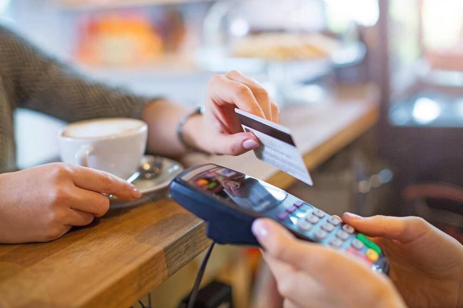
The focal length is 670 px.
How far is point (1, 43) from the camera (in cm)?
82.7
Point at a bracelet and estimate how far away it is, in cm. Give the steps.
Location: (181, 128)
Endpoints: (188, 151), (190, 112)
Apparent span = √((190 - 188)² + (151 - 112)²) = 39 px
True span ≈ 4.7 cm
Distance from the camera = focal length · true span / apparent span = 670 · 4.7 / 39 = 80.7 cm
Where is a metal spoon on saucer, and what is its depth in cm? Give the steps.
Location: (148, 169)
Endpoints: (128, 181), (162, 159)
Apparent span = √((162 - 128)² + (181 - 159)²) = 40 px
True span ≈ 4.4 cm
Distance from the camera = focal length · true span / apparent span = 670 · 4.4 / 40 = 73.7 cm
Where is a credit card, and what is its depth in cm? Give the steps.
Location: (275, 145)
Endpoints: (236, 108), (312, 184)
Apparent span = √((312 - 236)² + (184 - 108)²) = 107 px
True span ≈ 9.1 cm
Distance from the camera = focal length · true span / apparent span = 670 · 9.1 / 107 = 57.0 cm
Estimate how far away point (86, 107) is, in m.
0.839
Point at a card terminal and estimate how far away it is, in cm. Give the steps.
Location: (264, 200)
Endpoints: (171, 182), (386, 258)
Apparent span = √((386 - 171)² + (258 - 182)²) = 228 px
True span ≈ 18.8 cm
Distance from the camera = focal length · true span / apparent span = 670 · 18.8 / 228 = 55.2 cm
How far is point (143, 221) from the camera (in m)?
0.628
